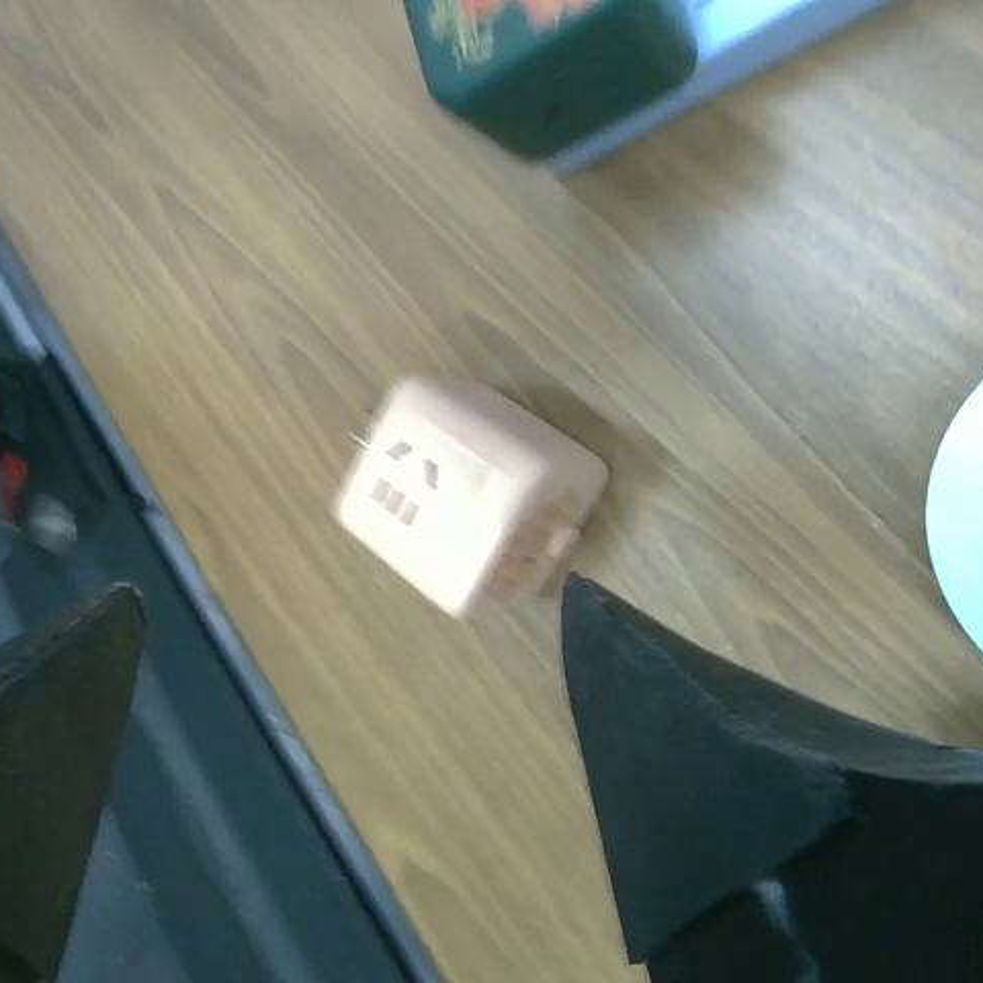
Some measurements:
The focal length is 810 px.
Using top-left origin pixel coordinates, which of the cream cube socket or the white power strip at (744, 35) has the minimum vertical coordinate? Answer: The white power strip
If a laser pointer's dot moved from the white power strip to the cream cube socket on a screen displaying this picture, would it travel right or left? Answer: Left
To set a cup at the far right of the pair in the image, next to which object should it go, the cream cube socket or the white power strip? Answer: The white power strip
